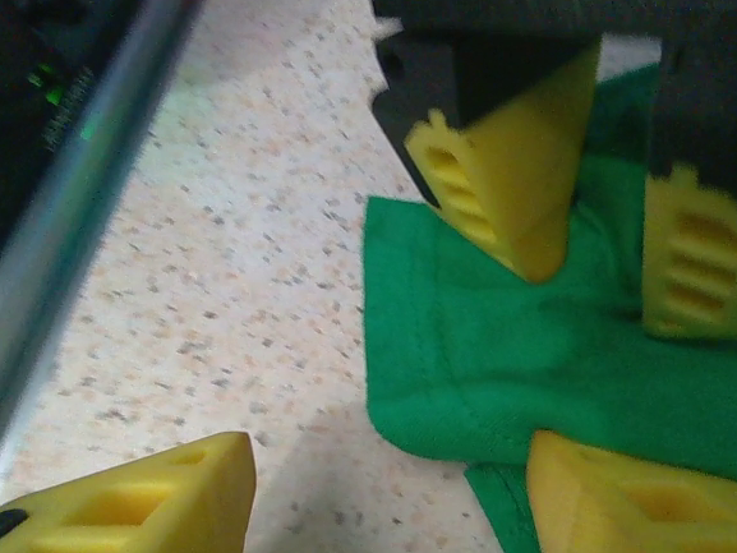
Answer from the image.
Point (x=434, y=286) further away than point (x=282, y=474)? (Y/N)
Y
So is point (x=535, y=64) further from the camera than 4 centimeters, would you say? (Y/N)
Y
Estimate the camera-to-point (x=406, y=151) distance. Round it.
approx. 11 centimeters
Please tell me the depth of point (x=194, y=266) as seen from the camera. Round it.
approx. 15 centimeters
